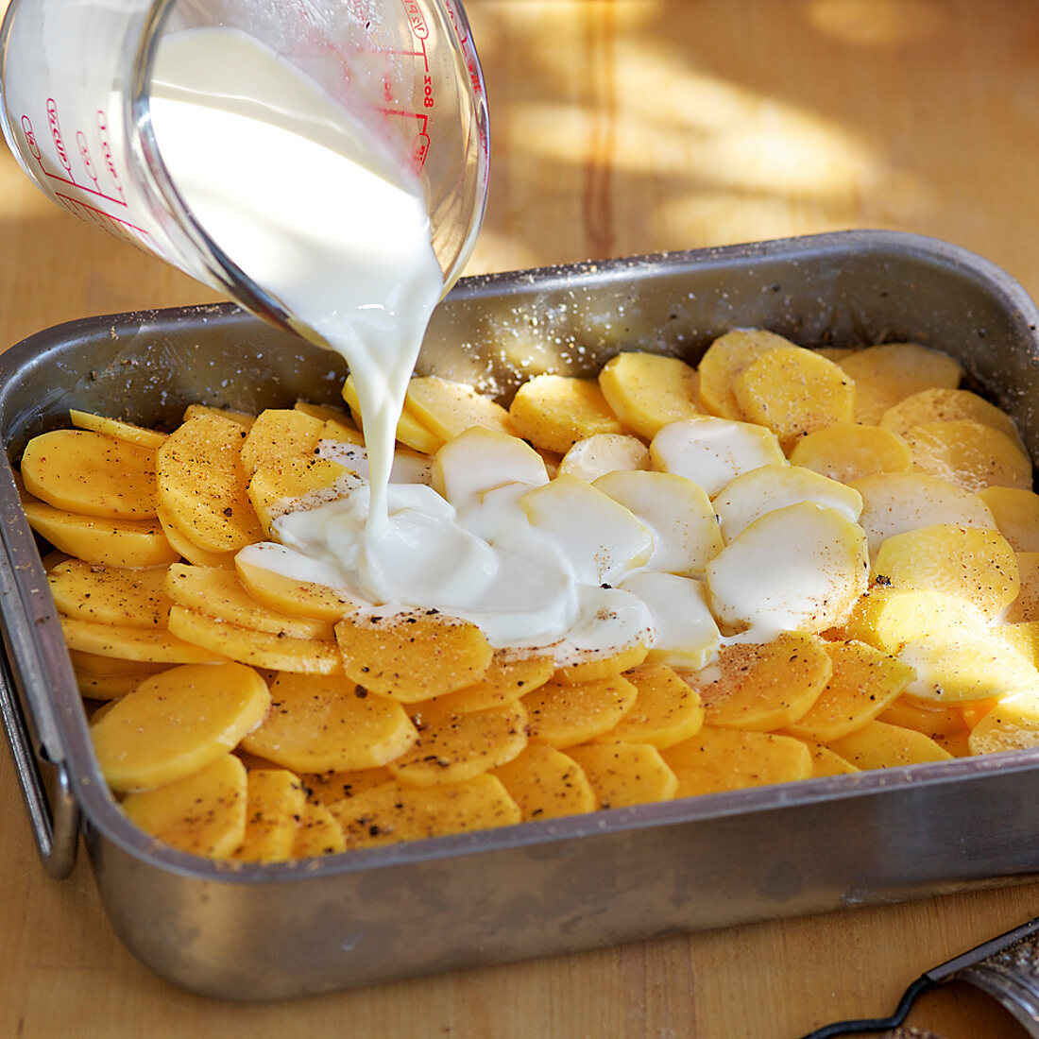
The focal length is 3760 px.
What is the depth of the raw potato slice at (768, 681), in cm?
134.2
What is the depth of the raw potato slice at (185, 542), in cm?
137.5
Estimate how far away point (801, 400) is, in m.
1.456
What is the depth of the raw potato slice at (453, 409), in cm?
144.9
